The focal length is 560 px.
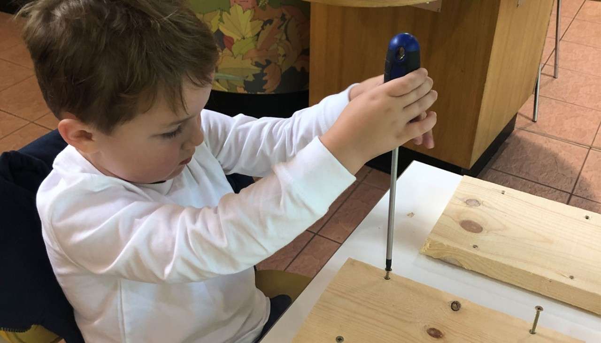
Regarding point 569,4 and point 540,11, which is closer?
point 540,11

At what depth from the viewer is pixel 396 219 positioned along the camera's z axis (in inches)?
33.4

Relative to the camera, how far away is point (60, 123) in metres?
0.67

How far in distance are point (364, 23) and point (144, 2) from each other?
126cm

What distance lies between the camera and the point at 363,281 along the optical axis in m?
0.69

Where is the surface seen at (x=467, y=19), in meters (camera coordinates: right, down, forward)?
(0.48, -0.44, 1.62)

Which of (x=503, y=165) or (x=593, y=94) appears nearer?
(x=503, y=165)

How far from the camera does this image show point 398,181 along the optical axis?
3.02 feet

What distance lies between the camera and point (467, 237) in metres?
0.77

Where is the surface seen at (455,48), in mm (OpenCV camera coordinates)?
(464, -369, 1685)

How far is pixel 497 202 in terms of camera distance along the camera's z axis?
2.73 feet

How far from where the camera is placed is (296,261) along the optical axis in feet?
5.70

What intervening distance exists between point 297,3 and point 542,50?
97 centimetres

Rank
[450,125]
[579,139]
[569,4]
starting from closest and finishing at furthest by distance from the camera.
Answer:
[450,125], [579,139], [569,4]

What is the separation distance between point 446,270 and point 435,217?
0.37 feet

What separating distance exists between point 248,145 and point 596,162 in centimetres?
171

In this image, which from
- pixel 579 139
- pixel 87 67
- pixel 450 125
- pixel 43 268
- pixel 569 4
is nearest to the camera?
pixel 87 67

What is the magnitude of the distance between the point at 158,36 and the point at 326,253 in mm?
1218

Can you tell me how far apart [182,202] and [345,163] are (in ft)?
1.01

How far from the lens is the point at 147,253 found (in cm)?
64

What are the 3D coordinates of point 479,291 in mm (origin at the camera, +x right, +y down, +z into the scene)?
(231, 155, 725)

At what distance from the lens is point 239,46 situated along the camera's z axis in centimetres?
210

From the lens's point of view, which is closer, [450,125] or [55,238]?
[55,238]
